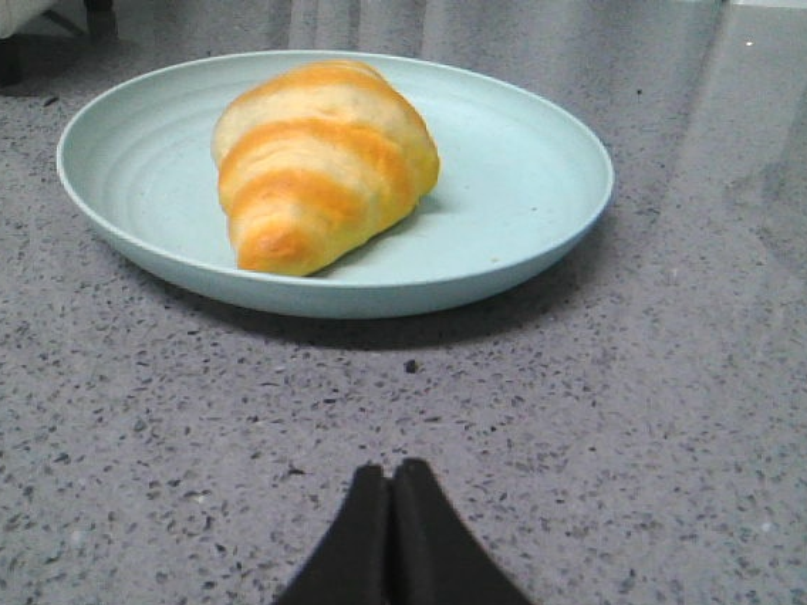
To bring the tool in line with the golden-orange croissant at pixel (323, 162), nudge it left.
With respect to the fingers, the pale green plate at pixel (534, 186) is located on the right.
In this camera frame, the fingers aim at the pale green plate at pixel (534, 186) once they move up.
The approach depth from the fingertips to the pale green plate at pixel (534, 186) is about 195 mm.
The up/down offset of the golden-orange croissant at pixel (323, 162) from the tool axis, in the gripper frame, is 41 mm up.
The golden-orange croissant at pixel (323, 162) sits 229 mm from the camera.
